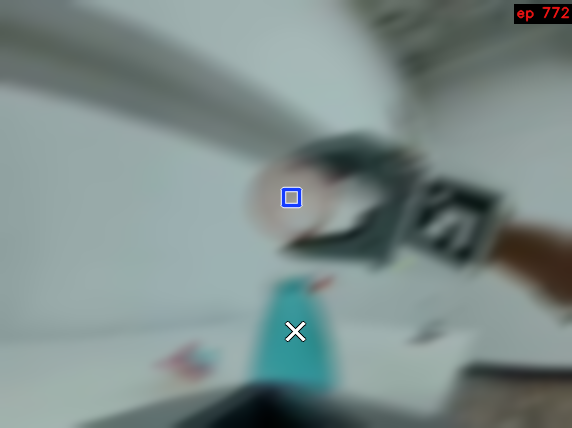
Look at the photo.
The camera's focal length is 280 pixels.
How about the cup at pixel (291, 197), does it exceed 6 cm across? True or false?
True.
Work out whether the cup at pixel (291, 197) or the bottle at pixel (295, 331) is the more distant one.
The cup.
